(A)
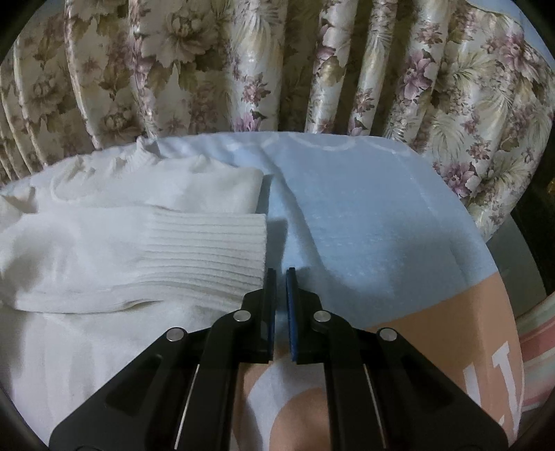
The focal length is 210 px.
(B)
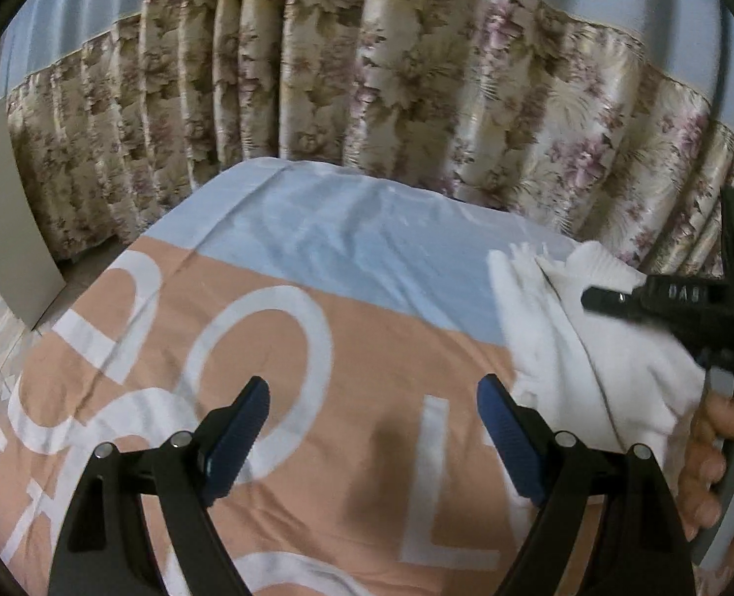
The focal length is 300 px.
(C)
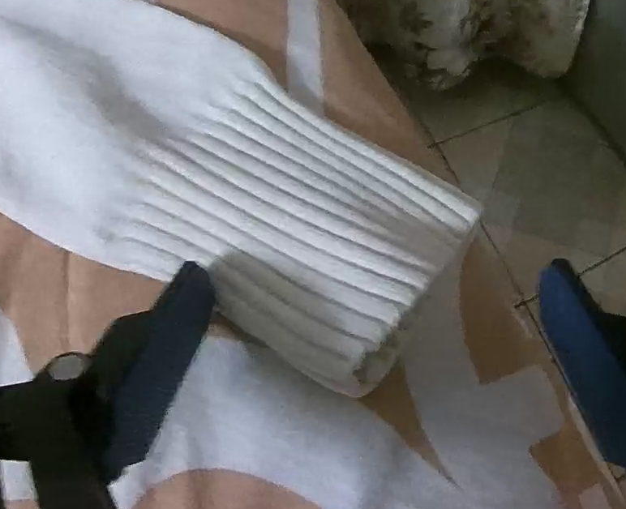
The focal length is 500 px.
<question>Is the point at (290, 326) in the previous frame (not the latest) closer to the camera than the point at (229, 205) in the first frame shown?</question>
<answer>no</answer>
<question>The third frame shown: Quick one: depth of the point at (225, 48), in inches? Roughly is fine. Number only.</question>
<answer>6</answer>
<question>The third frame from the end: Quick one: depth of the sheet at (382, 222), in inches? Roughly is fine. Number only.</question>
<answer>7</answer>
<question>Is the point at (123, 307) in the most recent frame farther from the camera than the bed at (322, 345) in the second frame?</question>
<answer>no</answer>
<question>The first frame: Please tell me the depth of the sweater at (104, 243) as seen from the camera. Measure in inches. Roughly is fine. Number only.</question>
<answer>5</answer>
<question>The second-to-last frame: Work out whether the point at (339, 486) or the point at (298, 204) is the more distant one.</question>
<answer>point at (298, 204)</answer>
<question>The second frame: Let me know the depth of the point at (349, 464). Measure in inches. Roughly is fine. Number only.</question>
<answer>6</answer>
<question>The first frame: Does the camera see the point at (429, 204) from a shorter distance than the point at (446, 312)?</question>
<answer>no</answer>
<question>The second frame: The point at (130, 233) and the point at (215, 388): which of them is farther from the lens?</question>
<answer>point at (130, 233)</answer>
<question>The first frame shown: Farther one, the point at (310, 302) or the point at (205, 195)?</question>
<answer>point at (205, 195)</answer>
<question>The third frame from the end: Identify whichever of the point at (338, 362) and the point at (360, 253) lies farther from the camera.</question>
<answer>point at (360, 253)</answer>
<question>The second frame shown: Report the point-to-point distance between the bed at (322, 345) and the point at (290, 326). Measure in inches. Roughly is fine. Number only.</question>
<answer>1</answer>
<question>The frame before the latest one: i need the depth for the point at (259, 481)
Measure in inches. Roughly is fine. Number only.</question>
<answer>5</answer>
